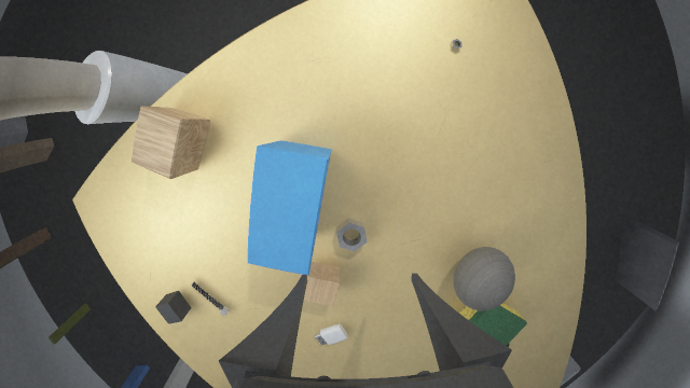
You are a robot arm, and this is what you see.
Taking depth into account, the plug at [331, 334] and the ball at [484, 278] are 18 cm apart.
In camera coordinates, the nut at [355, 241] has a depth of 24 cm.
The distance between the lens and the spot at [316, 118] is 21 cm.
The spot at [317, 164] and the block at [286, 205] sit about 3 cm from each other.
The segment joining the spot at [359, 10] and the bolt at [211, 299] has a length of 34 cm.
The range from the camera to the ball at [484, 278] is 20 cm.
